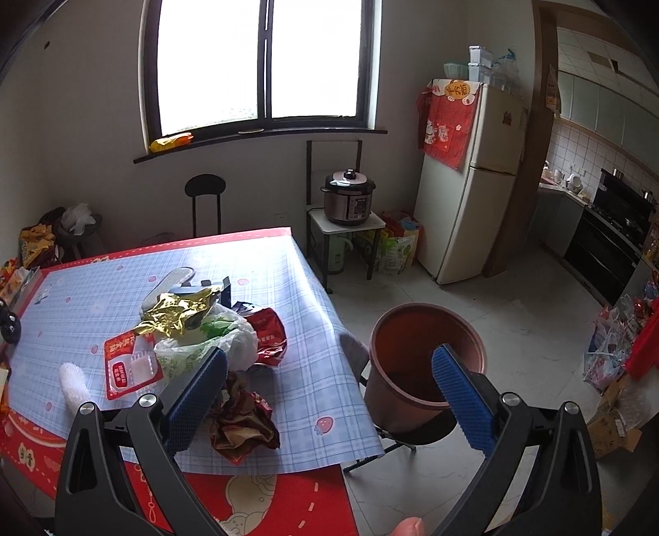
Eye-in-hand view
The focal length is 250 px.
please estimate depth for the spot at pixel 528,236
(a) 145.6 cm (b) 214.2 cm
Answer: b
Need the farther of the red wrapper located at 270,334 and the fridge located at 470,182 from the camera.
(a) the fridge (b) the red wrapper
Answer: a
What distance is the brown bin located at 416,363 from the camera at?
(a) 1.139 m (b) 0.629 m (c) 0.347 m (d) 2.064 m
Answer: b
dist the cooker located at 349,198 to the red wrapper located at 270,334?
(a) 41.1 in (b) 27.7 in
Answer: a
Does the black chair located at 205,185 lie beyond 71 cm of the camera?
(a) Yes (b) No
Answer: a
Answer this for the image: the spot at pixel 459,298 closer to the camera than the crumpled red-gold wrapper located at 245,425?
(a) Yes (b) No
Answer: b
